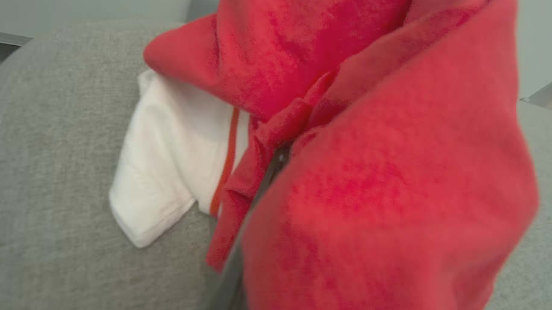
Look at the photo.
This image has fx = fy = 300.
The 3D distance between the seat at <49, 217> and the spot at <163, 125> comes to 5.1 centimetres.
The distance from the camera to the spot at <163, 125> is 11.3 centimetres.
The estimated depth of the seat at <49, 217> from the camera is 10.6 centimetres.
